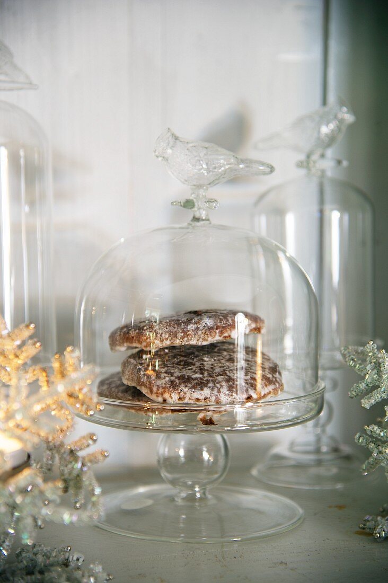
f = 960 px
(1) What's the 3D distance the background glass dome located at <334, 274> to the round glass plate located at <218, 415>? [cm]
Solution: 26.0 cm
(2) What's the 3D distance the glass cake stand located at <203, 469> to the gingerbread cookie located at <203, 374>? [cm]
Solution: 10.1 cm
(3) Any idea how wide the background glass dome located at <334, 274> is? [cm]
Solution: 10.7 cm
(4) Longest side of the background glass dome located at <334, 274> — how long? [cm]
Solution: 31.5 cm
(5) Guess the length of the glass cake stand located at <203, 469>. [cm]
Solution: 17.0 cm
(6) Tell me how long the gingerbread cookie located at <203, 374> is, end to end. [cm]
Solution: 9.8 cm
(7) Out of the background glass dome located at <334, 274> and the round glass plate located at <218, 415>, which one is the farther away?
Solution: The background glass dome
(8) How big is the round glass plate located at <218, 415> along its longest side? [cm]
Solution: 14.4 cm
